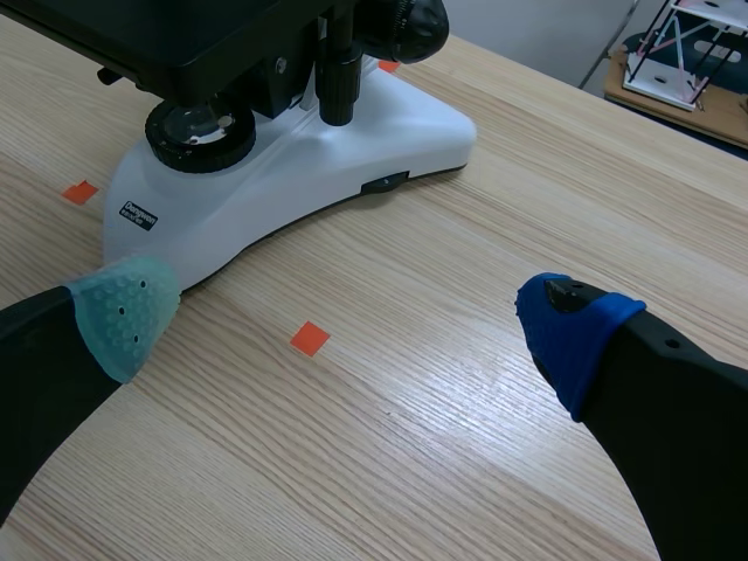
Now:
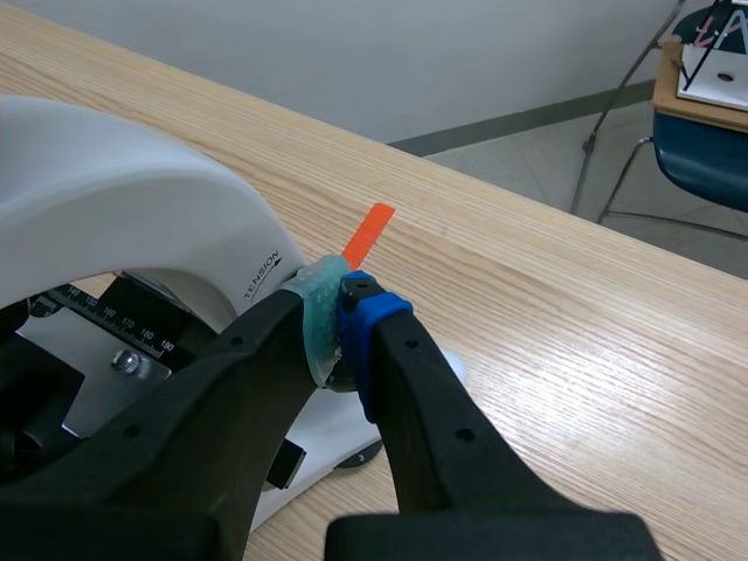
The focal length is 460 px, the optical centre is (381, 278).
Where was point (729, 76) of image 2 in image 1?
[663, 80]
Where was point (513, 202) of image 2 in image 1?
[507, 64]
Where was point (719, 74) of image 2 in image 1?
[655, 77]
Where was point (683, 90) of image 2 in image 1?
[627, 82]
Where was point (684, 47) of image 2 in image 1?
[629, 55]
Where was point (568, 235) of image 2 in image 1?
[550, 89]
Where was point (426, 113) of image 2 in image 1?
hidden
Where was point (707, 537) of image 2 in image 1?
[651, 273]
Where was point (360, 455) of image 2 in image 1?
[386, 180]
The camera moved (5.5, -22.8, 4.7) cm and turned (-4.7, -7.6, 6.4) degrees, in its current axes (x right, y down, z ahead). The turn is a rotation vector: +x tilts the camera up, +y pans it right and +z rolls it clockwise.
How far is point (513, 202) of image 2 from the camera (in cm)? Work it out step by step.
Match in image 1: (507, 64)
Lens distortion: small
Without the rotation = (507, 64) rotated by (4.7, 7.6, -6.4) degrees = (553, -13)
Parallax in y = -13 - 202 = -215 px
Pixels from centre = -13 - 278 = -291 px
Depth = (focal length * move down - pixels from centre * move ahead) / parallax = (460 * (-22.8) - (-291) * 4.7) / (-215) = (-10488 - (-1367.7)) / (-215) = -9120.3 / (-215) = 42.4 cm
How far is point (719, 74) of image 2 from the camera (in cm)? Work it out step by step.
Match in image 1: (655, 77)
Lens distortion: small
Without the rotation = (655, 77) rotated by (4.7, 7.6, -6.4) degrees = (730, -30)
Parallax in y = -30 - 74 = -104 px
Pixels from centre = -30 - 278 = -308 px
Depth = (focal length * move down - pixels from centre * move ahead) / parallax = (460 * (-22.8) - (-308) * 4.7) / (-104) = (-10488 - (-1447.6)) / (-104) = -9040.4 / (-104) = 86.9 cm
